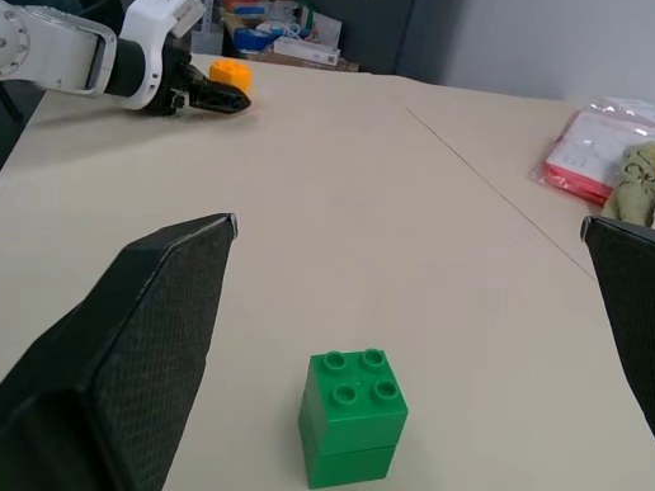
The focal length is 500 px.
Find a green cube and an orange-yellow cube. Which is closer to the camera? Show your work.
Green cube: at (352, 414), depth ≈ 17.9 cm
Orange-yellow cube: at (232, 72), depth ≈ 49.3 cm
Comparison: 17.9 < 49.3
Closer: green cube
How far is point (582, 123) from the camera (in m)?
0.635
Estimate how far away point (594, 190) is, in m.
0.519
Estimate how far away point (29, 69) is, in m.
0.335
